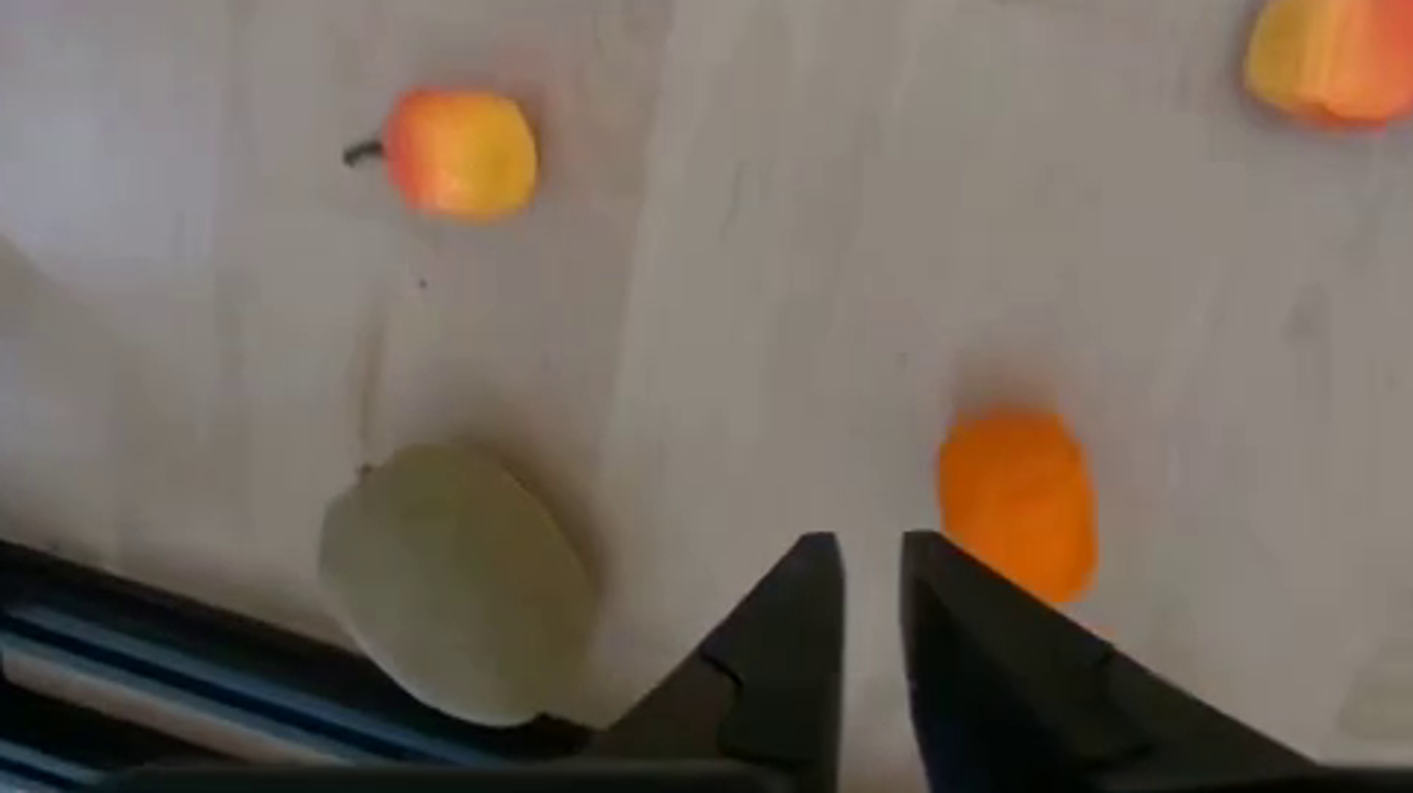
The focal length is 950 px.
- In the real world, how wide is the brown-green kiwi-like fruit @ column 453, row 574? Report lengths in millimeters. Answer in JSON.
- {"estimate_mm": 69}
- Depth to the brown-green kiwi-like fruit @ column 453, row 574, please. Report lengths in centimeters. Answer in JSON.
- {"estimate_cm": 21.4}
